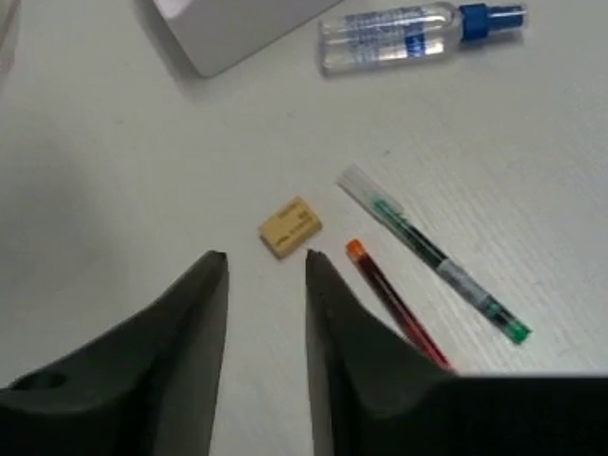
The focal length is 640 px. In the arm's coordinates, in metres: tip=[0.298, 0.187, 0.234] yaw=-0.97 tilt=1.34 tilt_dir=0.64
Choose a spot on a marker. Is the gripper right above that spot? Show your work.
Marker: pixel (369, 269)
Spot straight below the gripper: (350, 399)
Gap right in the image ≈ 0.014 m
Gap up in the image ≈ 0.072 m
Image right, in the arm's axes = (cos(yaw), sin(yaw)) = (cos(-0.97), sin(-0.97)) = (0.565, -0.825)
Image up, in the arm's axes = (-sin(yaw), cos(yaw)) = (0.825, 0.565)
Move = gap right * image right + gap up * image up = 0.014 * (0.565, -0.825) + 0.072 * (0.825, 0.565) = (0.067, 0.029) m
Target = tip + move = (0.298, 0.187) + (0.067, 0.029) = (0.365, 0.216) m
Length of the move = sqrt(0.067^2 + 0.029^2) = 0.073 m
Lined up (within 0.02 m)? 0.073 >= 0.02, so no
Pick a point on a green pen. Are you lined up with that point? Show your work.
Green pen: pixel (380, 204)
Spot straight below the gripper: (350, 399)
Gap right in the image ≈ 0.023 m
Gap up in the image ≈ 0.111 m
Image right, in the arm's axes = (cos(yaw), sin(yaw)) = (cos(-0.97), sin(-0.97)) = (0.565, -0.825)
Image up, in the arm's axes = (-sin(yaw), cos(yaw)) = (0.825, 0.565)
Move = gap right * image right + gap up * image up = 0.023 * (0.565, -0.825) + 0.111 * (0.825, 0.565) = (0.105, 0.044) m
Target = tip + move = (0.298, 0.187) + (0.105, 0.044) = (0.403, 0.231) m
Length of the move = sqrt(0.105^2 + 0.044^2) = 0.114 m
Lined up (within 0.02 m)? 0.114 >= 0.02, so no
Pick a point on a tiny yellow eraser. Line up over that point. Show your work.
Tiny yellow eraser: pixel (295, 223)
Spot straight below the gripper: (350, 399)
Gap right in the image ≈ -0.028 m
Gap up in the image ≈ 0.100 m
Image right, in the arm's axes = (cos(yaw), sin(yaw)) = (cos(-0.97), sin(-0.97)) = (0.565, -0.825)
Image up, in the arm's axes = (-sin(yaw), cos(yaw)) = (0.825, 0.565)
Move = gap right * image right + gap up * image up = -0.028 * (0.565, -0.825) + 0.100 * (0.825, 0.565) = (0.067, 0.080) m
Target = tip + move = (0.298, 0.187) + (0.067, 0.080) = (0.365, 0.267) m
Length of the move = sqrt(0.067^2 + 0.080^2) = 0.104 m
Already lined up (within 0.02 m)? 0.104 >= 0.02, so no
